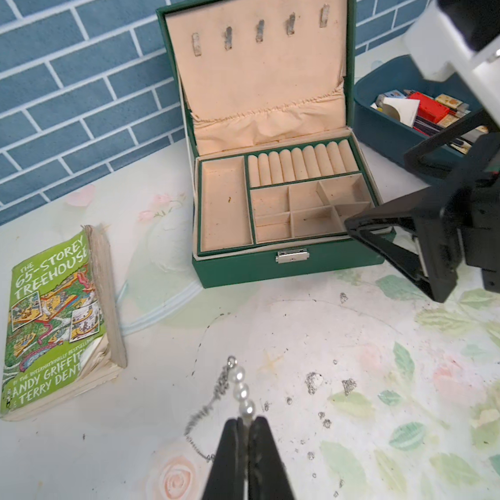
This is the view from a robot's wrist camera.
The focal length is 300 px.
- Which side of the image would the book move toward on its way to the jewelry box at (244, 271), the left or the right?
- right
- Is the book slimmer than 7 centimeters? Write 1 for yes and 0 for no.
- 0
